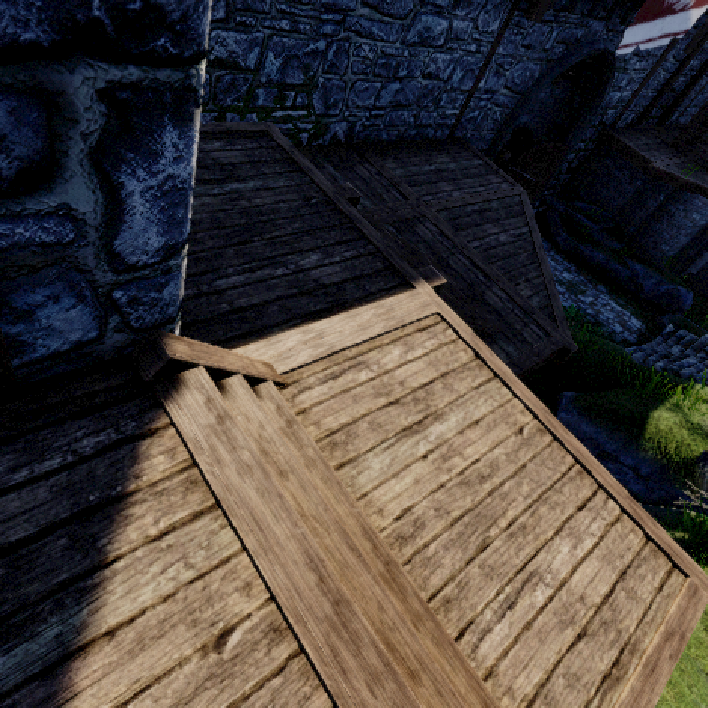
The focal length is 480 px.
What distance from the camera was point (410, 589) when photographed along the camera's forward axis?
8.54 ft

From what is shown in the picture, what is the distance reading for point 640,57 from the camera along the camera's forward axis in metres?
15.8

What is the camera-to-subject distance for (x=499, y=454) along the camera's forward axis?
3587 millimetres

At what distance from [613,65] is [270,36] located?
477 inches

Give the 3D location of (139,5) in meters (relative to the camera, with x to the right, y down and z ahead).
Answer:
(-0.61, -0.99, 1.35)

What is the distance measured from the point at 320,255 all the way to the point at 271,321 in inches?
39.9

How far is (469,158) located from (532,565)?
36.6ft

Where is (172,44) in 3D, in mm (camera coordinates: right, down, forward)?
(-566, -964, 1488)

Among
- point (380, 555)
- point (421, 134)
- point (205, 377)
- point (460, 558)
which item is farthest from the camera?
point (421, 134)

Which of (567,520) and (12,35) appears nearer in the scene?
(12,35)

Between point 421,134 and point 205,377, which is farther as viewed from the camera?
point 421,134

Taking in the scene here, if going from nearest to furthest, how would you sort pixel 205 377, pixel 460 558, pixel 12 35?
pixel 12 35
pixel 205 377
pixel 460 558

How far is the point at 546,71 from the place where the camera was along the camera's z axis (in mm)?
12991

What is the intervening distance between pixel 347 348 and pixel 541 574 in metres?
2.01

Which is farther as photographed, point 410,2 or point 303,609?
point 410,2

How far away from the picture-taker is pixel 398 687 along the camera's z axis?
74.7 inches

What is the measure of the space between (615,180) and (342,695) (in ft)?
70.4

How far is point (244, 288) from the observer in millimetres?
3802

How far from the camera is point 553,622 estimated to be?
289 centimetres

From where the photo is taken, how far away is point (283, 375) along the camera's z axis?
339cm

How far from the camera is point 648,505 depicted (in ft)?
25.0

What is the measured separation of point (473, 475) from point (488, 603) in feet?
2.68

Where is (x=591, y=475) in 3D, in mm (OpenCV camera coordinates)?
(1821, 932, 3735)
